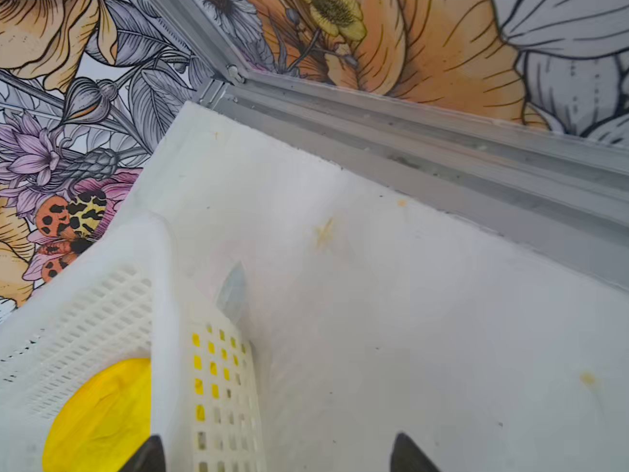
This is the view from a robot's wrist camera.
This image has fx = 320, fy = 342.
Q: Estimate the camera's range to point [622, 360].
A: approximately 13.5 cm
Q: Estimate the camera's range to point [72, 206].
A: approximately 40.8 cm
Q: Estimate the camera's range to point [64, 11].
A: approximately 34.3 cm
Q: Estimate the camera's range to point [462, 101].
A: approximately 25.7 cm
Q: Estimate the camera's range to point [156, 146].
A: approximately 45.5 cm
